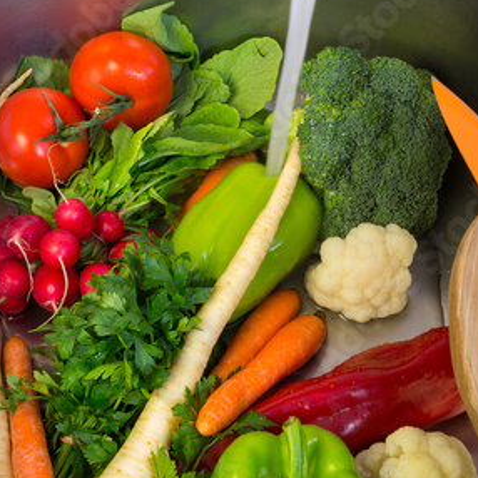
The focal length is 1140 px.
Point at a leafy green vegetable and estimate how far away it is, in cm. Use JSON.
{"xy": [172, 136], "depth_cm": 74.2}
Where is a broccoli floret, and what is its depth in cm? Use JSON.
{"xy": [371, 141], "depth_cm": 72.7}
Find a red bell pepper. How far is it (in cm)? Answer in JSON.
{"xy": [371, 391], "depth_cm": 65.5}
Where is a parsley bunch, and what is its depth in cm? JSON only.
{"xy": [106, 373], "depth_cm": 62.5}
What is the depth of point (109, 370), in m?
0.63
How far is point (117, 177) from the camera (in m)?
0.72
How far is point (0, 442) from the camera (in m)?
0.64
